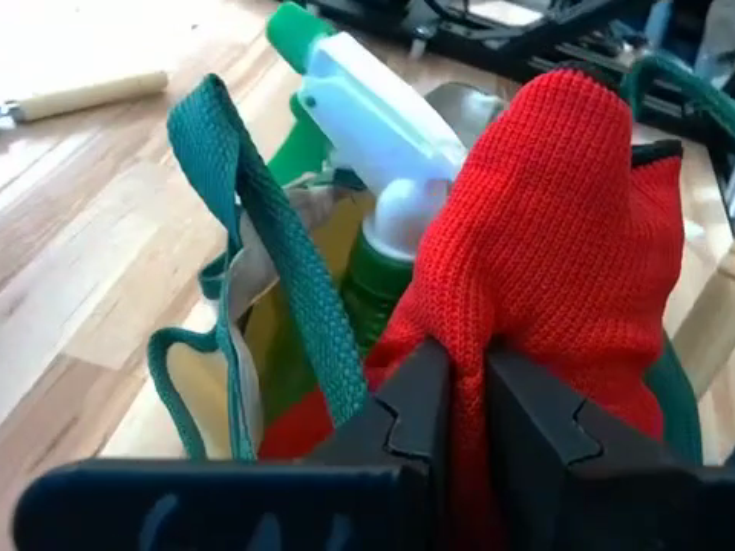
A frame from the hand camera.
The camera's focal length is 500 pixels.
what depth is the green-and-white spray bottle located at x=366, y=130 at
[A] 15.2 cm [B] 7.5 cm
A
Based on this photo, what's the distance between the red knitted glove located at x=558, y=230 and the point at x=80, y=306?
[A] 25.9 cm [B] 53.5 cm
A
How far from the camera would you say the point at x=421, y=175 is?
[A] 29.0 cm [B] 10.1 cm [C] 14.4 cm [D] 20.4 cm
C
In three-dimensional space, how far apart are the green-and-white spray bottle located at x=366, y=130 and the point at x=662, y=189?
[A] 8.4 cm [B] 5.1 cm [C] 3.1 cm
A
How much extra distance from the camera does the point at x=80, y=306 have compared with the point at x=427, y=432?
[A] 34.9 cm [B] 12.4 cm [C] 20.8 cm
C
